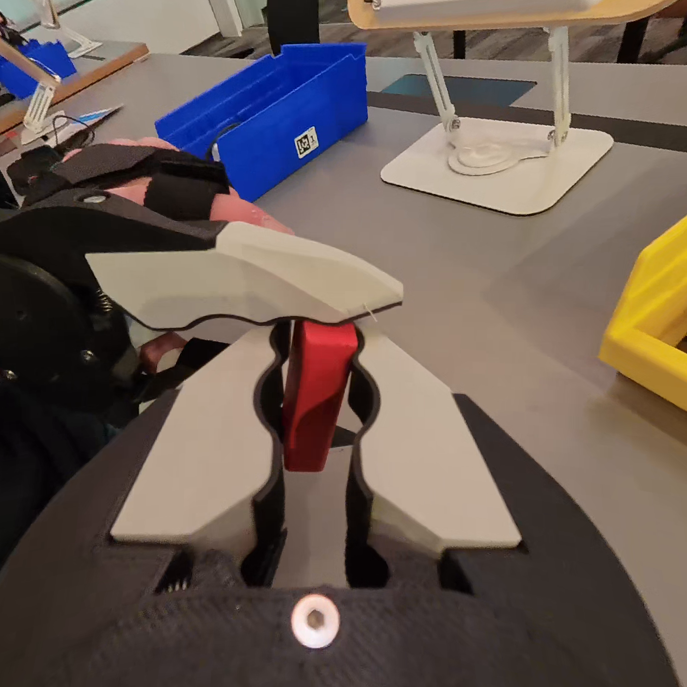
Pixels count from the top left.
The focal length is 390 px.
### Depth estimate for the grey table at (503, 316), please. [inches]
13.7 inches

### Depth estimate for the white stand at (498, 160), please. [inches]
19.0 inches

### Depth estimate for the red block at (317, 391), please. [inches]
4.7 inches

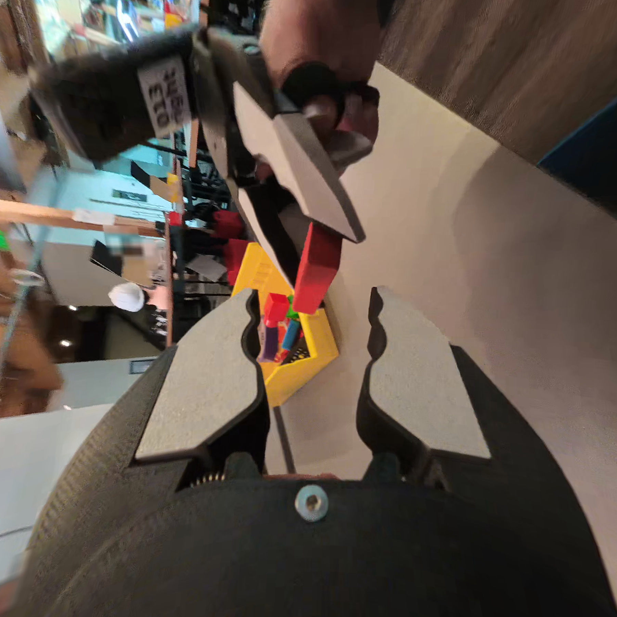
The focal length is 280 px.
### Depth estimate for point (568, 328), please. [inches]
6.8 inches

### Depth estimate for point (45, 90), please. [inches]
5.3 inches

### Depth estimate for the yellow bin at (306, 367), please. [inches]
15.3 inches

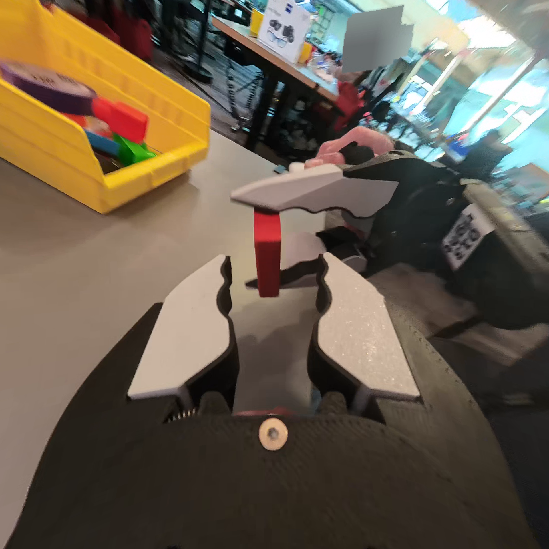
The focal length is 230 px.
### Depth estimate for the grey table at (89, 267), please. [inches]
8.9 inches

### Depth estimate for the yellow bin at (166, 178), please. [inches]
12.3 inches

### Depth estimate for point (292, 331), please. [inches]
10.9 inches

